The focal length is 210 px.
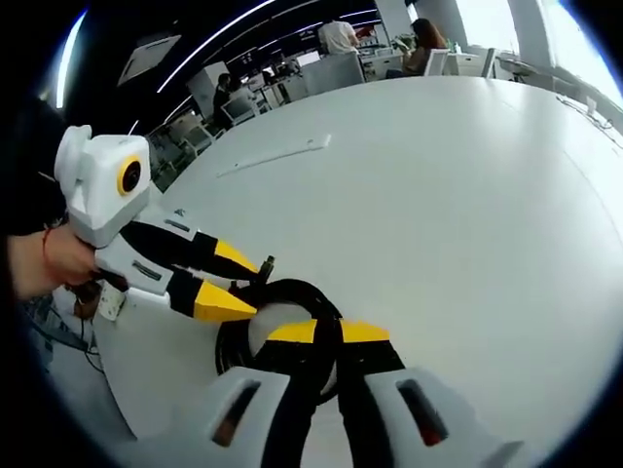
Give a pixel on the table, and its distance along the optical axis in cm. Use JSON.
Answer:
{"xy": [419, 195], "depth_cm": 19.0}

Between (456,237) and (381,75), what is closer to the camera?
(456,237)

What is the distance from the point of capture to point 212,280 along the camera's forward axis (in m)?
0.21

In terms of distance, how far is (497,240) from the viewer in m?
0.12

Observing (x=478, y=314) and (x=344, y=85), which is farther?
(x=344, y=85)

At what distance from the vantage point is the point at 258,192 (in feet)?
1.00

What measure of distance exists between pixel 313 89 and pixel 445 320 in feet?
5.32

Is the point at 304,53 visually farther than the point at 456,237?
Yes

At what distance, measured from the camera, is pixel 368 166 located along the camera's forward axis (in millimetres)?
253

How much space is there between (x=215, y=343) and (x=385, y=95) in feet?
2.13

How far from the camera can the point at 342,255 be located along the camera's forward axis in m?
0.18

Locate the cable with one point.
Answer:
(292,298)

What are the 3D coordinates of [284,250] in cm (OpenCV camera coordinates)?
(-3.7, 2.3, 20.4)

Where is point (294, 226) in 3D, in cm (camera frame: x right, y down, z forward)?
(-3.0, -0.1, 22.2)

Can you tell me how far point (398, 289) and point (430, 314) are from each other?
3.1 cm

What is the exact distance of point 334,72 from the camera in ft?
3.88

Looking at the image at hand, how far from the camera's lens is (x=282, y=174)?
1.050 ft

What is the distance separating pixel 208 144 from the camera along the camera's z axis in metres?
2.55

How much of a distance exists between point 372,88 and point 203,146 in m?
2.91
